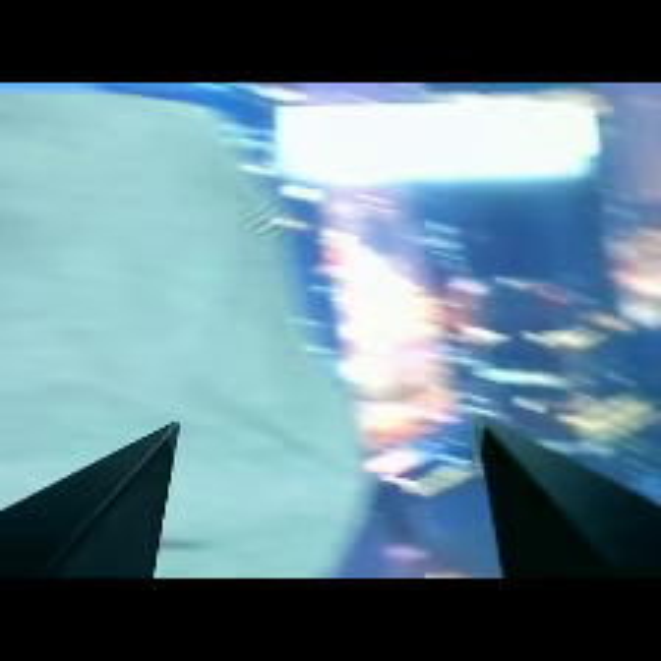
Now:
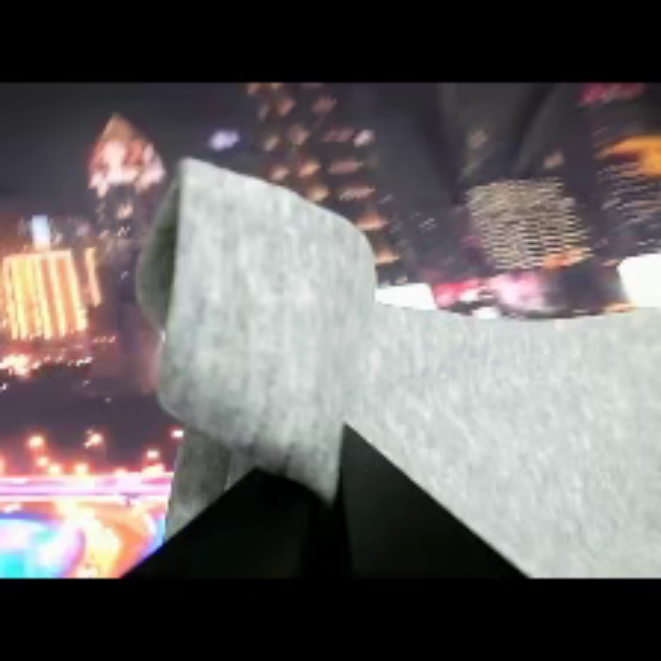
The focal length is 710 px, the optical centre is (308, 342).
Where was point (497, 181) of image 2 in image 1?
out of view
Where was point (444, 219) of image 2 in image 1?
out of view
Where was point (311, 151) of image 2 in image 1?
out of view
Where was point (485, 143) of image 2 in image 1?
out of view
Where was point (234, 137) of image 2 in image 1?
out of view
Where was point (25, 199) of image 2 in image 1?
out of view
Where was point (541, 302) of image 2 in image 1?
out of view
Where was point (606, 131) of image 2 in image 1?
out of view
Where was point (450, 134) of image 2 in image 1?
out of view
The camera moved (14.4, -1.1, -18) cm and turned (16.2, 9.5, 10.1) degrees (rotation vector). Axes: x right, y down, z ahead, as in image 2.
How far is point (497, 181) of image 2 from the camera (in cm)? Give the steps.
Same point in image 1: out of view, so can't triangulate
Depth ≈ 63.6 cm
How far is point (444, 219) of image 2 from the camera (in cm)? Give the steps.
Same point in image 1: out of view, so can't triangulate
Depth ≈ 63.1 cm
